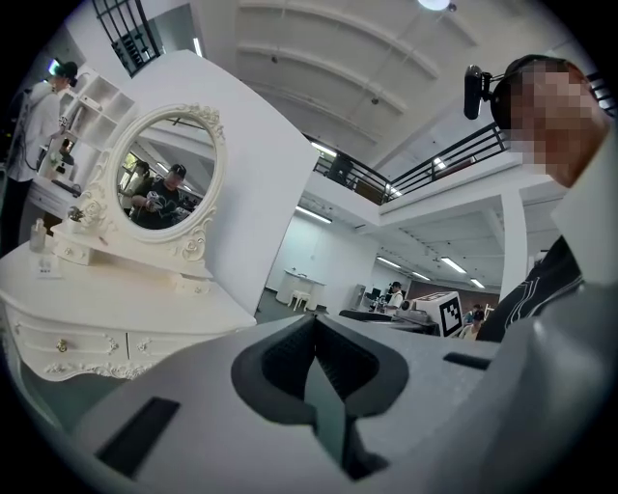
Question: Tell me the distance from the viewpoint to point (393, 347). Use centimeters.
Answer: 5.5cm

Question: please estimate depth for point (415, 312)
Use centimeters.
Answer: 19.9cm

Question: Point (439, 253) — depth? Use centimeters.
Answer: 359.9cm

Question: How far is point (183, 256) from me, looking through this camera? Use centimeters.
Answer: 60.1cm

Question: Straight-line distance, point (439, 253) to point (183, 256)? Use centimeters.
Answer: 548.0cm

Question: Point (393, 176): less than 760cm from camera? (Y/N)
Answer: Y

